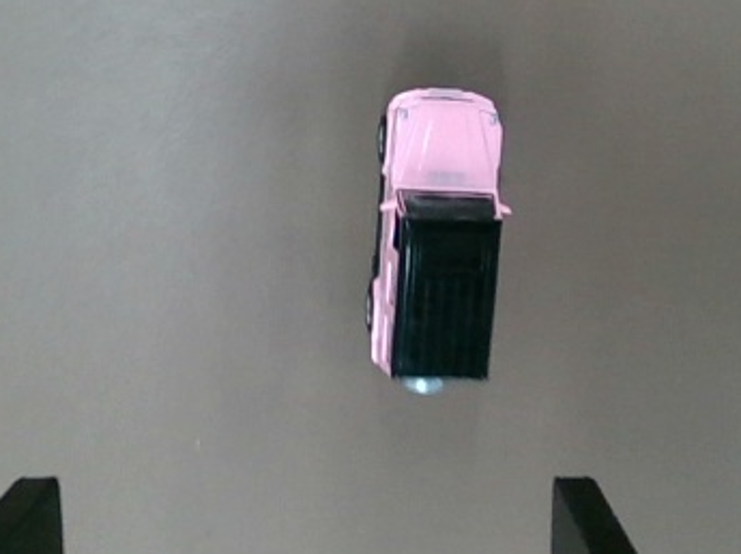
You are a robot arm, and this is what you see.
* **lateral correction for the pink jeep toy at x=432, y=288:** Right.
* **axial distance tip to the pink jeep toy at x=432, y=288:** 18 cm.
